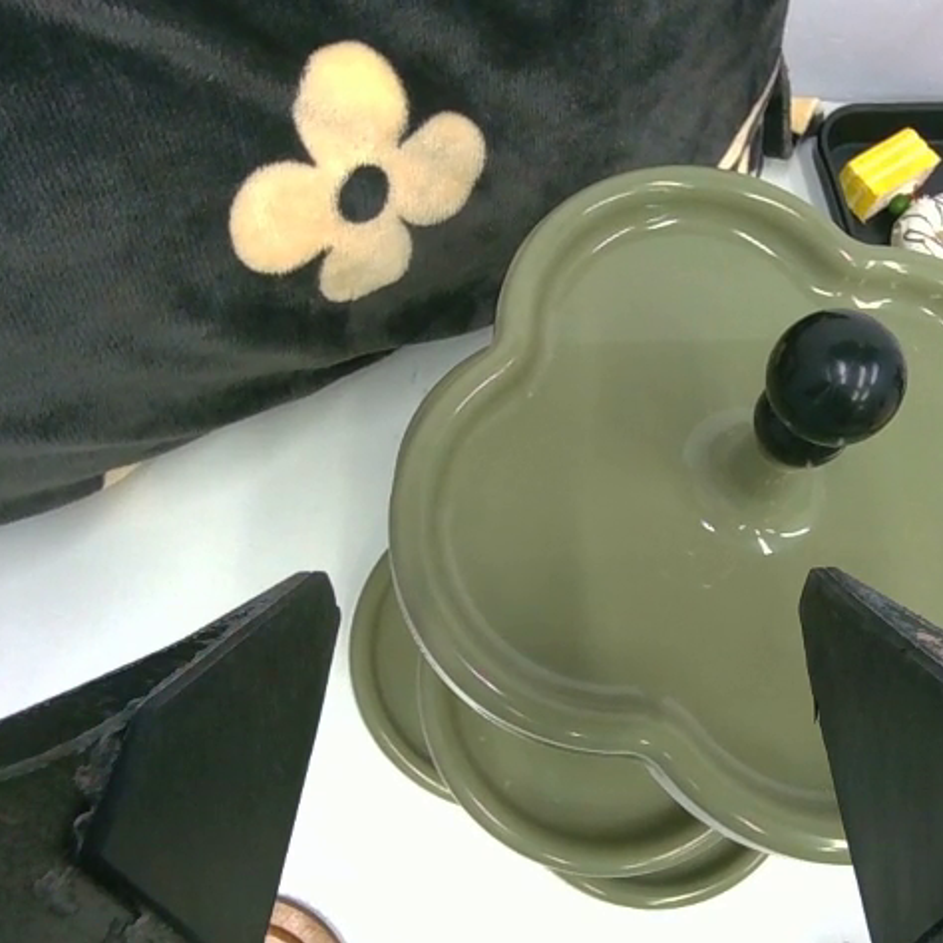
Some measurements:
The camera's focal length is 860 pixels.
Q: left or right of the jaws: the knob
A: right
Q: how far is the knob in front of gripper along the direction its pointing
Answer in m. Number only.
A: 0.05
